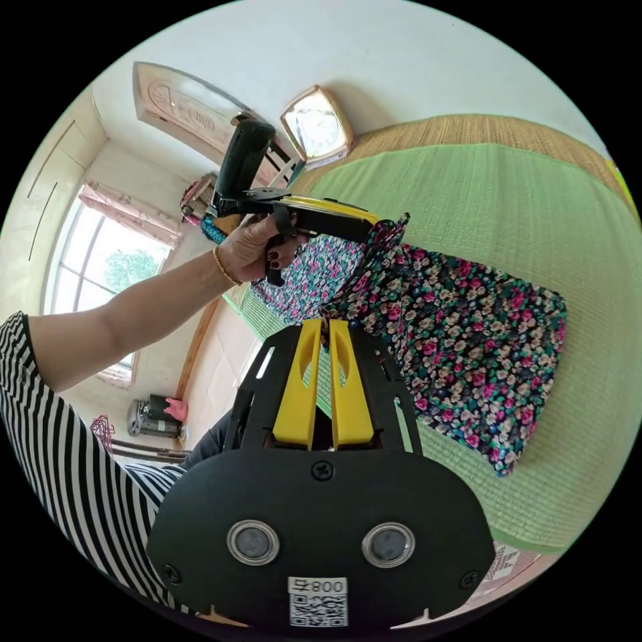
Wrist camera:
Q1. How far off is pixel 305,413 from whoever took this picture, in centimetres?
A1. About 6.7 centimeters

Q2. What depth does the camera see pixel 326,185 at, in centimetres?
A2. About 67.0 centimeters

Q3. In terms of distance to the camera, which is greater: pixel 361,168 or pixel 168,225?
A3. Pixel 168,225

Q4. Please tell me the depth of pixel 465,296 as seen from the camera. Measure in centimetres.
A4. About 23.7 centimeters

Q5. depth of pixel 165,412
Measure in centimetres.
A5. About 239.7 centimeters

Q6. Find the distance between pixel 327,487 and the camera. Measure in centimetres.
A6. About 4.0 centimeters

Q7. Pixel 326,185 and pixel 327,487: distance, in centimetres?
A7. About 90.2 centimeters

